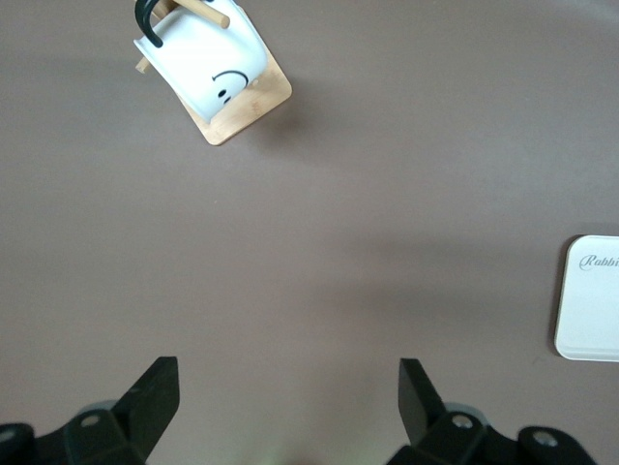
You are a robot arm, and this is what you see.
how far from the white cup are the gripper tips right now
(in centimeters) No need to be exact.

The white cup lies roughly 27 cm from the fingertips.

